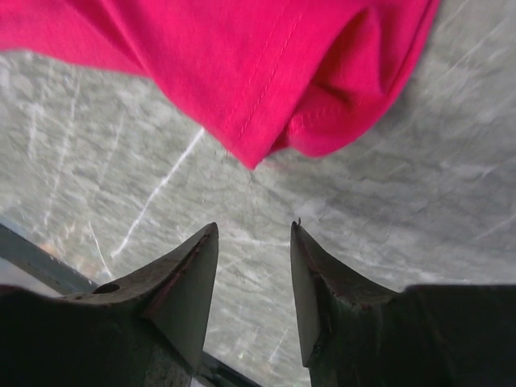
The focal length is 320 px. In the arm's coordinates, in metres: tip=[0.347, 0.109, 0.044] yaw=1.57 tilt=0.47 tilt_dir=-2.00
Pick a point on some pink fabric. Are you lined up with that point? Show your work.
Pink fabric: at (275, 74)
Where the gripper would land: (279, 192)
Gap right in the image: about 0.005 m
Gap up in the image: about 0.069 m
Image right, in the arm's axes = (cos(yaw), sin(yaw)) = (cos(1.57), sin(1.57)) = (0.001, 1.000)
Image up, in the arm's axes = (-sin(yaw), cos(yaw)) = (-1.000, 0.001)
Move = gap right * image right + gap up * image up = 0.005 * (0.001, 1.000) + 0.069 * (-1.000, 0.001) = (-0.069, 0.005) m
Target = tip + move = (0.347, 0.109) + (-0.069, 0.005) = (0.278, 0.114) m
Distance to move = sqrt((-0.069)^2 + 0.005^2) = 0.069 m
Lined up (within 0.02 m)? 0.069 >= 0.02, so no
